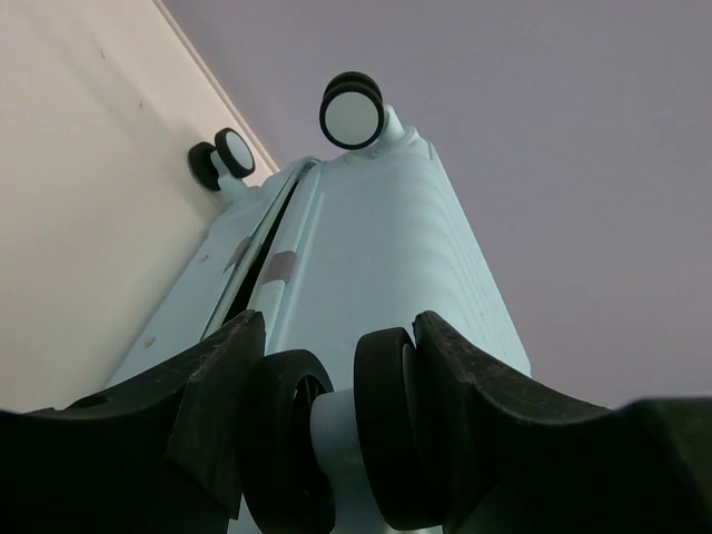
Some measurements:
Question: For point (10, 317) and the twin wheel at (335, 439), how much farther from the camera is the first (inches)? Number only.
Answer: 6.1

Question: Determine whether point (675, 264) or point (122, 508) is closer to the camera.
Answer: point (122, 508)

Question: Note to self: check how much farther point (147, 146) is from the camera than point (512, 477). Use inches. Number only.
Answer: 13.7

